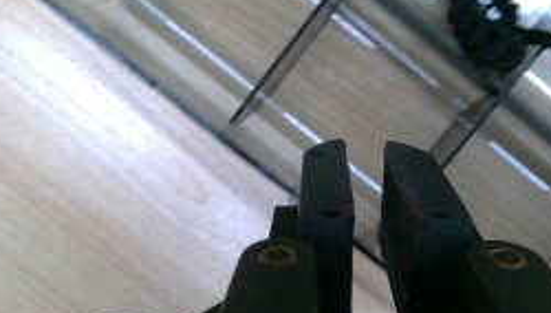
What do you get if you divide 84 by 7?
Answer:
Dividing 84 by 7 gives 12.
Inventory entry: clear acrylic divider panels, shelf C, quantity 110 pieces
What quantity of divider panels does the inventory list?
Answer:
110 pieces
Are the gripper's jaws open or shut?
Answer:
The gripper is open, with a gap between its two fingers.
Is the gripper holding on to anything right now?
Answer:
No, there is nothing between its fingers.
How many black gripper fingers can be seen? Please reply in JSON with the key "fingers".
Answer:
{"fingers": 2}
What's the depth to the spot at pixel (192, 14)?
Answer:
It's roughly 17.1 cm from the lens.
